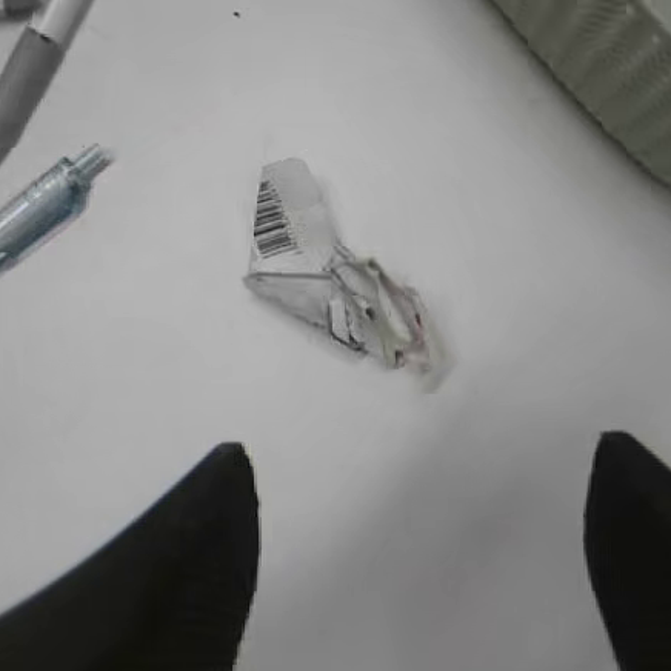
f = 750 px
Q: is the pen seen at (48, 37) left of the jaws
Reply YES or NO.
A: YES
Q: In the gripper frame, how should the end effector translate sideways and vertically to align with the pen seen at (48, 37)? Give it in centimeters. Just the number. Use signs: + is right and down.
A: (-12.4, -6.0)
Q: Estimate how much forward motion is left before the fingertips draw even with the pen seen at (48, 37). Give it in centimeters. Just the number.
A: 18.1
